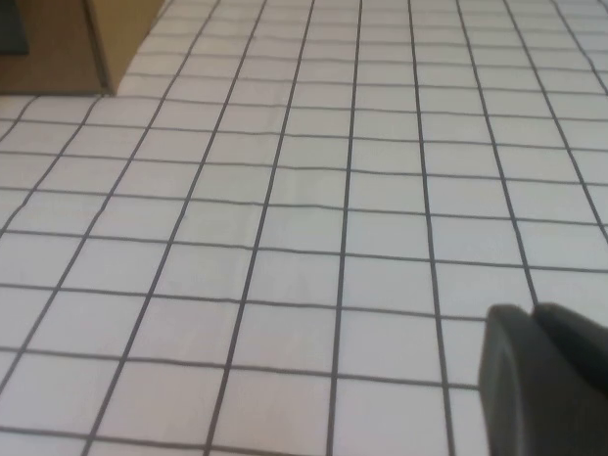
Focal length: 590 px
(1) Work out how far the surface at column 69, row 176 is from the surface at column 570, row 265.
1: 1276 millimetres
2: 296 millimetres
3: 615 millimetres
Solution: 2: 296 millimetres
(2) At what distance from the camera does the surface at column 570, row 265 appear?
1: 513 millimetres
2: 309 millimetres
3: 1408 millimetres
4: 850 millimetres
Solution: 2: 309 millimetres
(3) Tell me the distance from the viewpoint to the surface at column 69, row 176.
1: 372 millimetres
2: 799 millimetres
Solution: 1: 372 millimetres
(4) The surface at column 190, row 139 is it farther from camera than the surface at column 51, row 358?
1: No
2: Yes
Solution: 2: Yes
